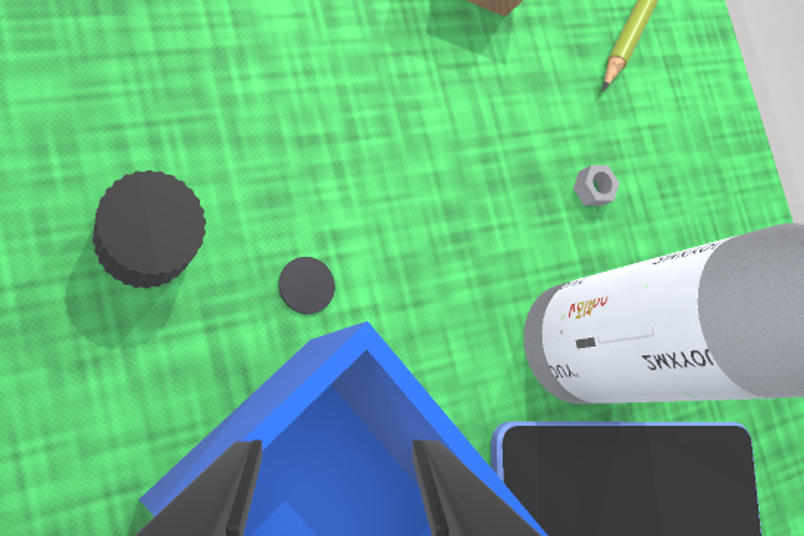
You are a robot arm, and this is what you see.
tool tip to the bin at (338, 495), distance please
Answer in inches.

5.8 inches.

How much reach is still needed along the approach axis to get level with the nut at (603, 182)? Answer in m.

0.230 meters.

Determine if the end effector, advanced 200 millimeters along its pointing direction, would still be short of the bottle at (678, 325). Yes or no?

No.

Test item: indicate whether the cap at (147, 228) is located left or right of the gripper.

Left.

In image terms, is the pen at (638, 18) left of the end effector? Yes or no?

No.

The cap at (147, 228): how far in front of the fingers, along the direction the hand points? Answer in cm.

11.2 centimeters.

